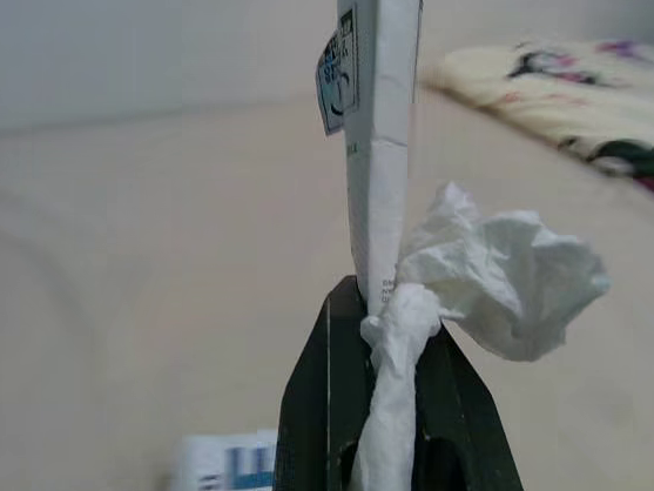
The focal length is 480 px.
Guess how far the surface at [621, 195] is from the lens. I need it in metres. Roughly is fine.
Estimated at 0.70 m.

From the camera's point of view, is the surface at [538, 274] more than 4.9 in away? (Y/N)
N

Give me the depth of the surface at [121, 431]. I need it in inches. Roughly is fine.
Estimated at 14 in.

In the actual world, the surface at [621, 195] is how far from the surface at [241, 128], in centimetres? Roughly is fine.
Looks like 62 cm.

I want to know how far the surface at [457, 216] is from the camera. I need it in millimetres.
Roughly 94 mm.

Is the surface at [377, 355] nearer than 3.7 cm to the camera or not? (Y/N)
N

